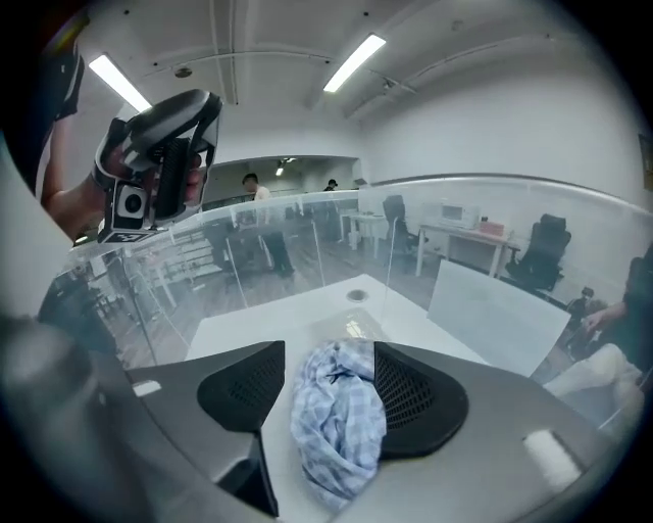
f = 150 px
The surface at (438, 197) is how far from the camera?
6.6 in
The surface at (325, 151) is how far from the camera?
116.4 in
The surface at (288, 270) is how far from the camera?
13.4 in
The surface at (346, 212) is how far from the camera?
12.9 in
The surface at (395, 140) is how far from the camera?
95.5 in
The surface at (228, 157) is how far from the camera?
88.9 in
